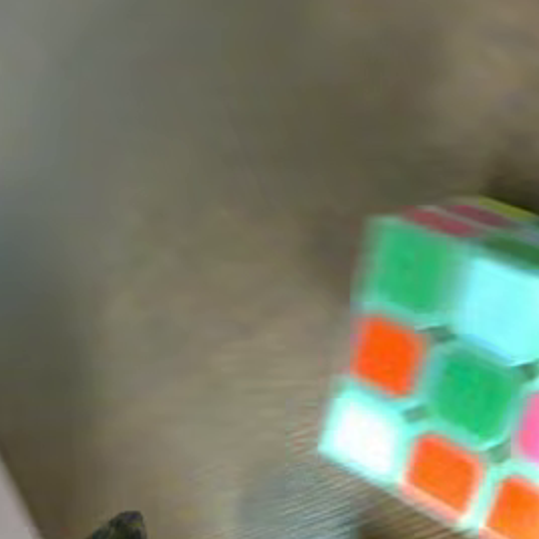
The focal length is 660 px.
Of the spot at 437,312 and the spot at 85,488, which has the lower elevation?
the spot at 85,488
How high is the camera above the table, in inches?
6.8 in
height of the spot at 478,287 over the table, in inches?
2.4 in
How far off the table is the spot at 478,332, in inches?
2.4 in
